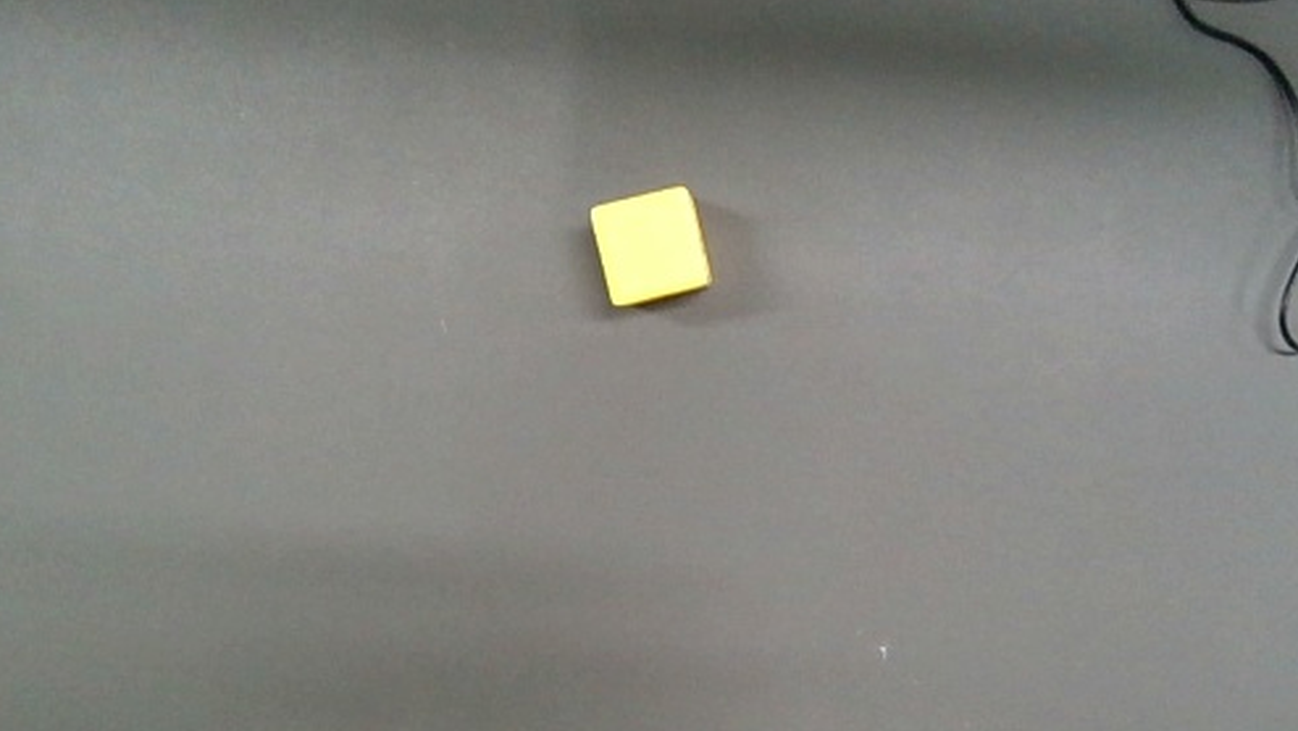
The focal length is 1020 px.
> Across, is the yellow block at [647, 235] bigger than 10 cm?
no
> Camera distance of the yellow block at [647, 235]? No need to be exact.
20 in
